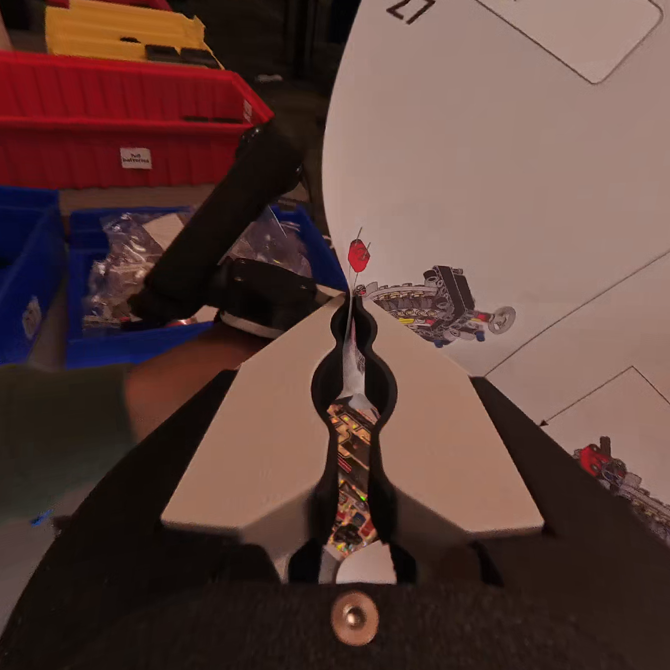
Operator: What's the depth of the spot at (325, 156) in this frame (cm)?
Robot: It's 12.7 centimeters away.
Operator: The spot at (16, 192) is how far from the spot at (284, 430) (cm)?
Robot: It comes to 58.1 centimeters.
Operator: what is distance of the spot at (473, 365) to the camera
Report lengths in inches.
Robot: It's 6.7 inches away.
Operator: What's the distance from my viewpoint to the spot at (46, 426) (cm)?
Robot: I'd estimate 21.6 centimeters.
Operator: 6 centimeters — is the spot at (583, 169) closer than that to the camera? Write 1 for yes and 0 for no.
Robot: 0
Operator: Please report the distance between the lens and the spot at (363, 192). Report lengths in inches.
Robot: It's about 5.4 inches away.
